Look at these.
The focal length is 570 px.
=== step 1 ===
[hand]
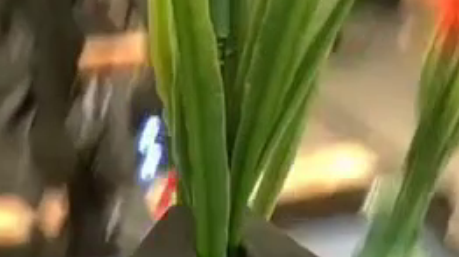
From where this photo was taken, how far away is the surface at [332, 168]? 78.8 centimetres
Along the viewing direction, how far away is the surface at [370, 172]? 77.5 centimetres
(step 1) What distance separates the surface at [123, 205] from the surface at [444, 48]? 35.9 centimetres
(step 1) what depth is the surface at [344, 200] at 70.7 centimetres
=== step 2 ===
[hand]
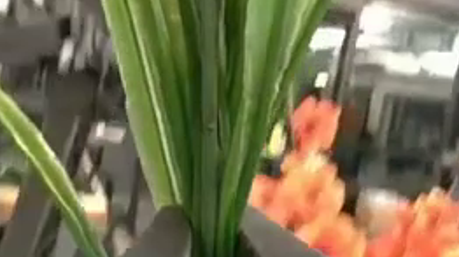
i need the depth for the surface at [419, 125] 414.8 centimetres
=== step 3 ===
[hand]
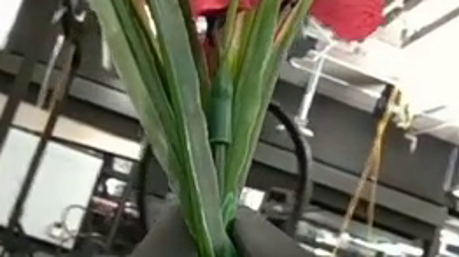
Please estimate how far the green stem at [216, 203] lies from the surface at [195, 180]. 0.5 centimetres
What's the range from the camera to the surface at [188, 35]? 9.8 centimetres
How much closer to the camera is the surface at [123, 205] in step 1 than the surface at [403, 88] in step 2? 357.6 centimetres
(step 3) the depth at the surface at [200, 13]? 10.1 centimetres
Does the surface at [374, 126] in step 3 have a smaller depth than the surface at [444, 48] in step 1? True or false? false
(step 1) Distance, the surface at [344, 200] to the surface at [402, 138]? 253.7 centimetres
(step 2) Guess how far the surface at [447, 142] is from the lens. 409.8 centimetres
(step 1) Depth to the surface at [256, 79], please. 10.1 centimetres
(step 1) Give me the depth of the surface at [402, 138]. 312.6 centimetres
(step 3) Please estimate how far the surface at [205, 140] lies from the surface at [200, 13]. 2.3 centimetres
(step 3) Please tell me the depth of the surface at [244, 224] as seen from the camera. 9.6 centimetres
